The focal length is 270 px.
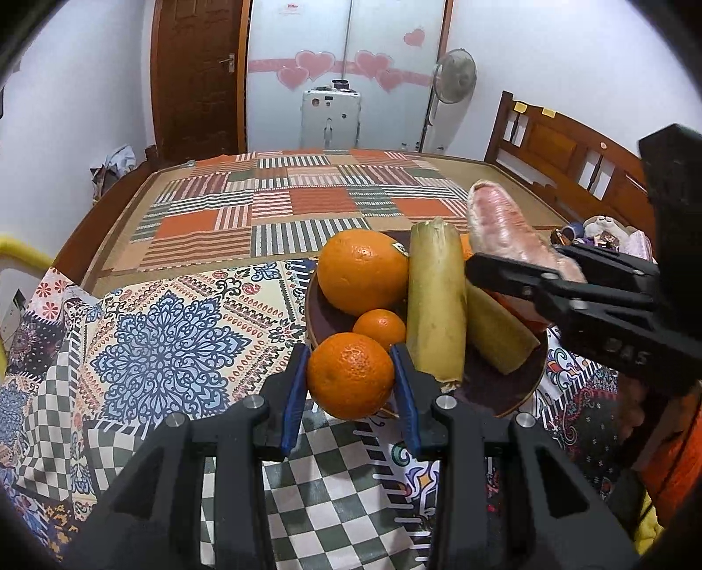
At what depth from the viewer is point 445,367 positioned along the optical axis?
0.432 ft

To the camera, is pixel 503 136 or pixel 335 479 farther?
pixel 503 136

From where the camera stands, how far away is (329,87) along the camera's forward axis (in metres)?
1.447

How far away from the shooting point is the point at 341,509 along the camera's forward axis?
0.107m

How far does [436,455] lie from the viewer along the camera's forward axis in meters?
0.064

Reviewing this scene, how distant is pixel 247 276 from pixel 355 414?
0.179 meters

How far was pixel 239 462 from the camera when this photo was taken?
52 millimetres

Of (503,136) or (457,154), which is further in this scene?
(457,154)

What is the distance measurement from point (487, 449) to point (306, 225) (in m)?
0.641

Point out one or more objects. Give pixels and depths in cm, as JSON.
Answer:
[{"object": "patterned patchwork cloth", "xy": [176, 333], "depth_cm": 18.2}, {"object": "dark round plate", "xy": [520, 386], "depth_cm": 14.6}, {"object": "wedge", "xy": [505, 228], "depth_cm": 13.6}]

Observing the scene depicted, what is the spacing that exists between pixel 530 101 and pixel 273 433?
1.791 meters

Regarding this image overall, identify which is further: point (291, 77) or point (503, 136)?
point (291, 77)

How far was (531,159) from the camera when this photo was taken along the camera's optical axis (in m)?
1.152

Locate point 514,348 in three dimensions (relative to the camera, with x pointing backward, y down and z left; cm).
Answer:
(-14.4, 4.1, -10.3)

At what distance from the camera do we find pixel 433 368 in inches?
5.18

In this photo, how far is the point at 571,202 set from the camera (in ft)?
3.198

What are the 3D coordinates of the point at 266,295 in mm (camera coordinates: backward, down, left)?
(-222, 11, 72)

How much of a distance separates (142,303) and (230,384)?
132mm
